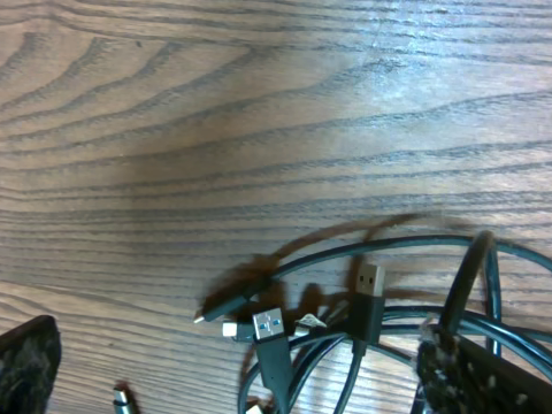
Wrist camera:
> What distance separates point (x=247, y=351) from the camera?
0.184 metres
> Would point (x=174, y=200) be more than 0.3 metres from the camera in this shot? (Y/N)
N
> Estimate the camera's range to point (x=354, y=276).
0.169 metres
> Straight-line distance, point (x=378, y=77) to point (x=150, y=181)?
0.103 metres
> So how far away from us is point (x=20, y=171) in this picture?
0.165 metres
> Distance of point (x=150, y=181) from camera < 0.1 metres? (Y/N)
N
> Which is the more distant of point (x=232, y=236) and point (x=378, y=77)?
point (x=232, y=236)
